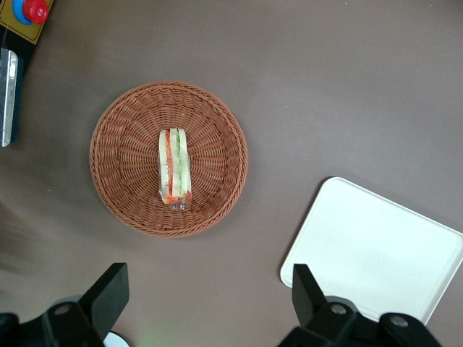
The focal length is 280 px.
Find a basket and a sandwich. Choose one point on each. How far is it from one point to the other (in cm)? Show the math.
Basket: at (116, 130), depth ≈ 54.0 cm
Sandwich: at (174, 165), depth ≈ 49.8 cm
Gap across the image ≈ 13.9 cm
Depth gap = 54.0 - 49.8 = 4.2 cm
Distance = √(gap across the image² + depth gap²) = √(13.9² + 4.2²) = 14.5 cm
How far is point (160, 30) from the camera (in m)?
0.544
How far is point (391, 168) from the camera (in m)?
0.607
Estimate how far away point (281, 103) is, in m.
0.575
